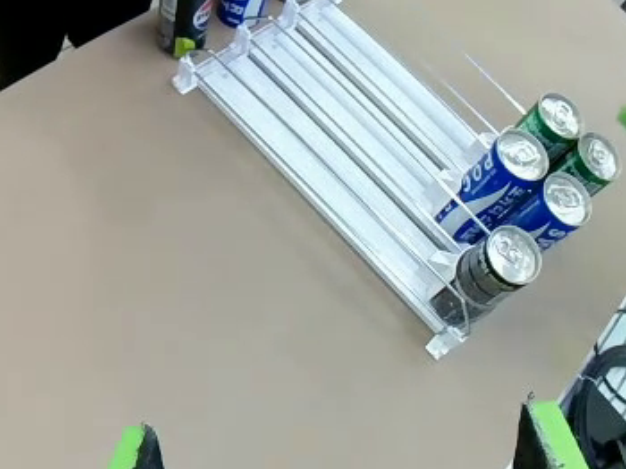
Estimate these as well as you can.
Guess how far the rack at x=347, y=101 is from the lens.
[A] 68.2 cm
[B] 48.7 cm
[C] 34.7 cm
[A]

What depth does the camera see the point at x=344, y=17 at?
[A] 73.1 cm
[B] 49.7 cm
[A]

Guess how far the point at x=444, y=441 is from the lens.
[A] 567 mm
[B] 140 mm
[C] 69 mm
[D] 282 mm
[A]

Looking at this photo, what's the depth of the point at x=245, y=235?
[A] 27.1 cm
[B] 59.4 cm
[B]

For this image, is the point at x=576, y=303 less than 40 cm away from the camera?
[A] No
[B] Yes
[A]

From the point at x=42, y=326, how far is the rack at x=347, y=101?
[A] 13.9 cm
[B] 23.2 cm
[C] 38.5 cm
[C]

